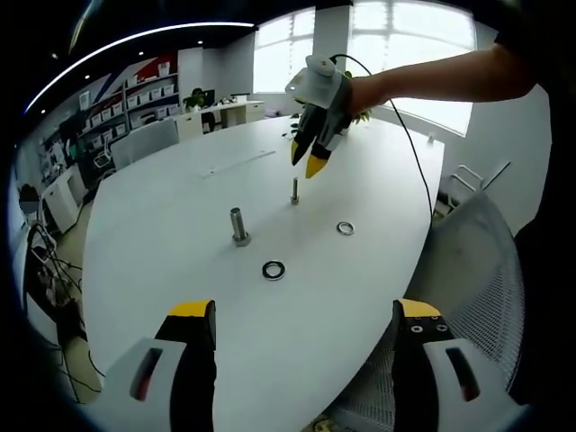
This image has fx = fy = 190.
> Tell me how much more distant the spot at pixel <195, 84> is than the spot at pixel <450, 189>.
205.1 cm
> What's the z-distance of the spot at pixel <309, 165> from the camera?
30.7 cm
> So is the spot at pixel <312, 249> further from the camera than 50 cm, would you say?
nope
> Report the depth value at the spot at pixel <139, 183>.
50.7 cm
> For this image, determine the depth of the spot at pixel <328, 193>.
45.3 cm
